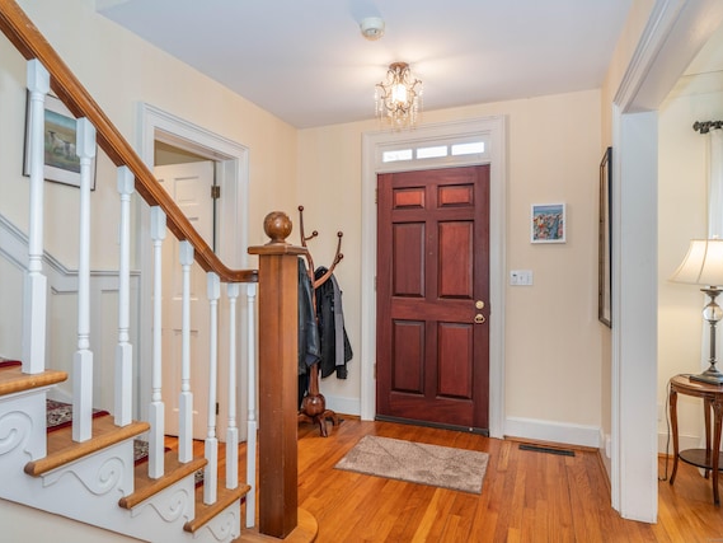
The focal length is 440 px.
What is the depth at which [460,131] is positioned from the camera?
3.35m

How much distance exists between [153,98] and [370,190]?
175cm

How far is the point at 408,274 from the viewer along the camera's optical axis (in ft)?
11.5

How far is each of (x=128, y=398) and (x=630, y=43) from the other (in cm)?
252

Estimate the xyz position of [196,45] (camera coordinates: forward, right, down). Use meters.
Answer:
(2.39, -0.92, -1.26)

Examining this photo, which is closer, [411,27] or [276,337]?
[276,337]

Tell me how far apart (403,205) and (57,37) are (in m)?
2.39

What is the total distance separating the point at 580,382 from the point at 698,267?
3.47ft

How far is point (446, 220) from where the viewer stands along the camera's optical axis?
11.1ft

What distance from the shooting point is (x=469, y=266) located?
3334 mm

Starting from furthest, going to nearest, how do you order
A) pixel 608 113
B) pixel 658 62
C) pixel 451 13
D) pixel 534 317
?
pixel 534 317 > pixel 608 113 > pixel 451 13 > pixel 658 62

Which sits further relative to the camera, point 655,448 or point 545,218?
point 545,218

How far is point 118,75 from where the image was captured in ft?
7.18

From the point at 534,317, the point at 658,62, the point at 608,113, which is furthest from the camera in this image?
the point at 534,317

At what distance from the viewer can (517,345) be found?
3228 mm

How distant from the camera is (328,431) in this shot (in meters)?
3.25

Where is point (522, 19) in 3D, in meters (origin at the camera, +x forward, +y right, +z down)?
(2.19, 0.80, -1.24)

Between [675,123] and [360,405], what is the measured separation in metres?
2.99

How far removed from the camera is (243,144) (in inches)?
123

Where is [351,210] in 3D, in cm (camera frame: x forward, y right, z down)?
(367, -9, -51)

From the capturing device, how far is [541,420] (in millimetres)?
3164

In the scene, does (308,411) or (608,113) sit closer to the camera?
(608,113)

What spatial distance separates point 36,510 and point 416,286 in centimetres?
278
